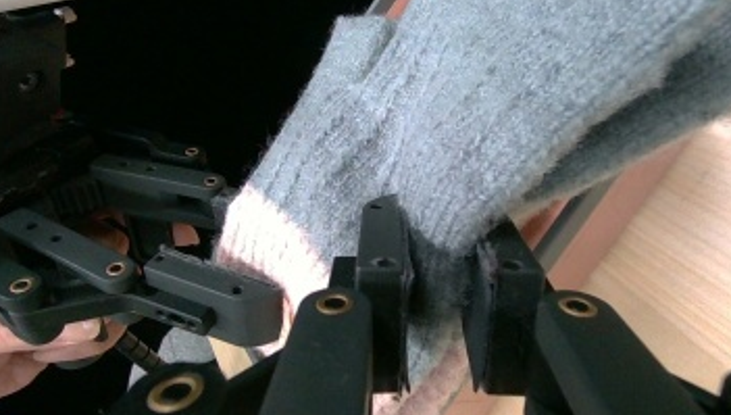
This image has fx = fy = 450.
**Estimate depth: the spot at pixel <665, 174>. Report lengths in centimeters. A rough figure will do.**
23

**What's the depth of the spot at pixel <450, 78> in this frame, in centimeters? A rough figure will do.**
10

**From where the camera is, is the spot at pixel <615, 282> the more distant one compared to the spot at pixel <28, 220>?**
yes

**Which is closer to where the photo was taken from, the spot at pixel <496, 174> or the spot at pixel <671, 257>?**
spot at pixel <496, 174>

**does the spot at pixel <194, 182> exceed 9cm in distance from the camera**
yes

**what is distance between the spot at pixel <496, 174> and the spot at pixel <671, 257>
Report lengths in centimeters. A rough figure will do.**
19

